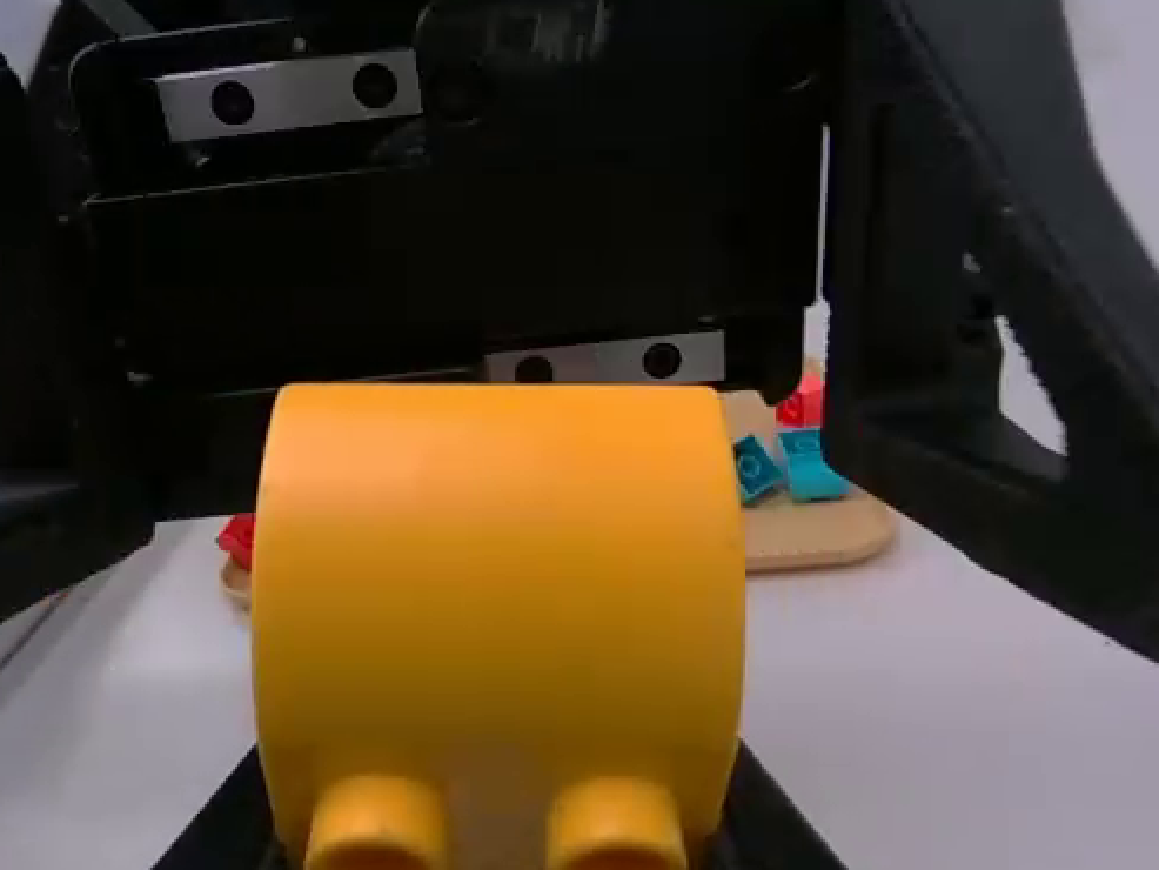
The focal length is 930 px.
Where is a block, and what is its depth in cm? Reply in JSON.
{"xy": [760, 476], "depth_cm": 52.1}
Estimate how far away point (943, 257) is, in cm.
10.5
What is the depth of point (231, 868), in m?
0.06
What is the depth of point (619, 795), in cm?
6.9
